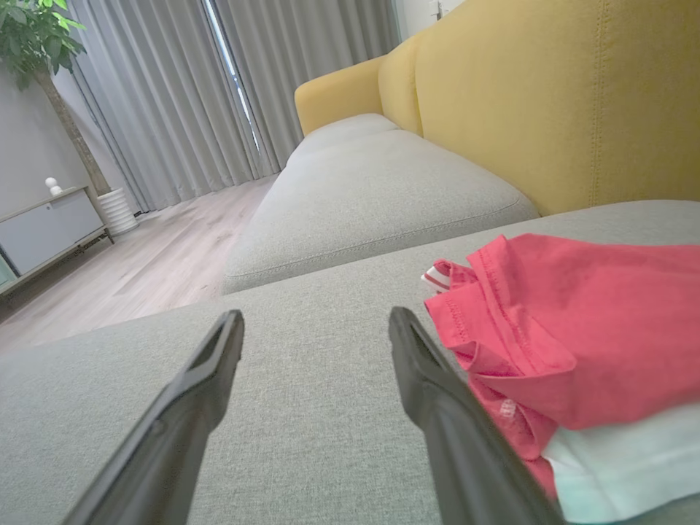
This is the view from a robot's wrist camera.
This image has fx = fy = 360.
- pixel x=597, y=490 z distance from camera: 14.7 centimeters
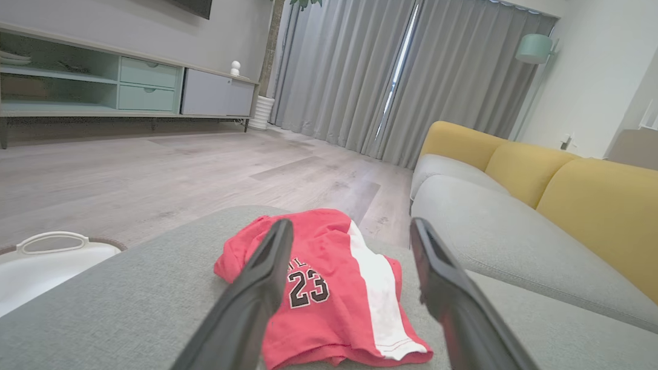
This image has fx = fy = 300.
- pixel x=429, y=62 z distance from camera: 342.9 centimeters
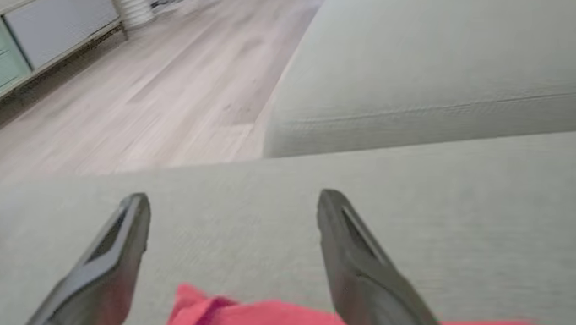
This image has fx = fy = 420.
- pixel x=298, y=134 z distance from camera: 52.7 centimeters
